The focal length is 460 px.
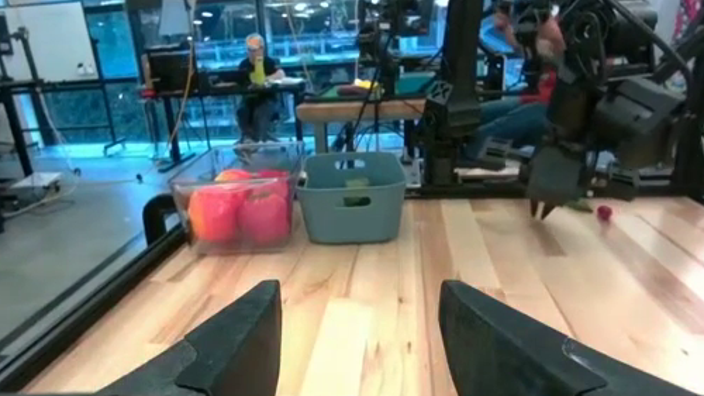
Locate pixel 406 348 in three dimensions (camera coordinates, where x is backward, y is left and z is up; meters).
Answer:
(-0.383, -0.045, -0.127)

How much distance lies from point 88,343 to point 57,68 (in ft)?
17.30

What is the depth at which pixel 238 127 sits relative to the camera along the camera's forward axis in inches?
175.49

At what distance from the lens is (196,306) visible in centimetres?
45.9

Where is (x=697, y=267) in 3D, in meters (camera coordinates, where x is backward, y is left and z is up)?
(-0.504, -0.365, -0.074)

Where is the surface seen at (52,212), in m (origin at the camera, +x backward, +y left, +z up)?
(-3.451, 2.387, -0.109)

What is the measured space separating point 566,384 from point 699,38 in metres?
0.76

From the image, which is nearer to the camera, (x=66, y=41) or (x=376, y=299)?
(x=376, y=299)

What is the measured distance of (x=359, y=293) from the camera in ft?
1.55

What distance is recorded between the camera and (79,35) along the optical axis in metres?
4.52

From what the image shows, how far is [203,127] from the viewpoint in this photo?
4.49 meters

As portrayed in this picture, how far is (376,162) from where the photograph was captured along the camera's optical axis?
0.73m

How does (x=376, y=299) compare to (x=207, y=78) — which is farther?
(x=207, y=78)

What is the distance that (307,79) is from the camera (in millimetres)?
4179

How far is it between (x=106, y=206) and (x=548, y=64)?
3.75 m

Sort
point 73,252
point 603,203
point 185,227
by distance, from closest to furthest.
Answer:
1. point 185,227
2. point 603,203
3. point 73,252

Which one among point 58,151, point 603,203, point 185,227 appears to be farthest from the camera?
point 58,151

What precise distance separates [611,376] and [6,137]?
527.8 cm

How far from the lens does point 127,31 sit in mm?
4544

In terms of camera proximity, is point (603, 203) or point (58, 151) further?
point (58, 151)

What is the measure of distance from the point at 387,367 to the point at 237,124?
14.309 ft

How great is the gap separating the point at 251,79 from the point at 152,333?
3.75 metres

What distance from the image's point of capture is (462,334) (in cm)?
9.2
